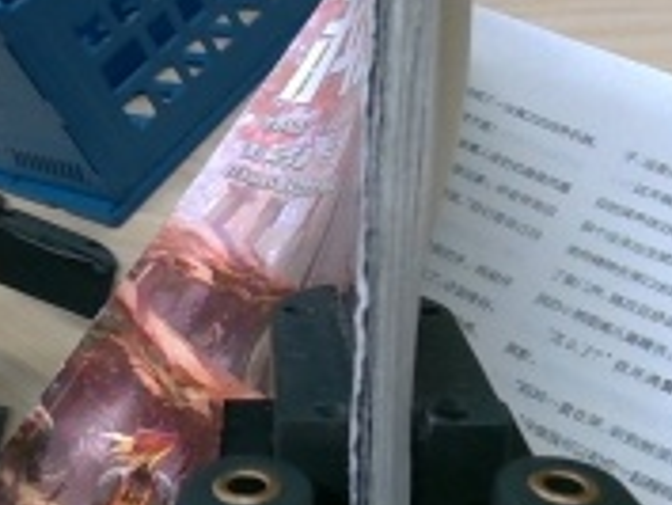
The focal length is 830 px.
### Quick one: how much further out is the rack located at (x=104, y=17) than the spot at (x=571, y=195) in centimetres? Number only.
6.2

